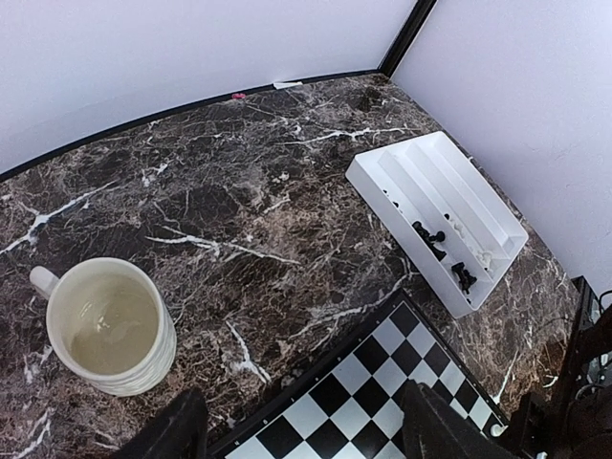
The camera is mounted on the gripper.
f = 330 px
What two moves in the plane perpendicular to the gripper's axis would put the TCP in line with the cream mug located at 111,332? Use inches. 6.8 in left, 4.0 in down.
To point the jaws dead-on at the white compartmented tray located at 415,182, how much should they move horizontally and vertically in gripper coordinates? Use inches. 6.7 in right, 1.4 in down.
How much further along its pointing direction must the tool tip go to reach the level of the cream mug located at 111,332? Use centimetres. 13.3 cm.
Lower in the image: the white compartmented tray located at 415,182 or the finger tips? The finger tips.
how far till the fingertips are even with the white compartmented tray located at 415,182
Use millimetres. 393 mm.
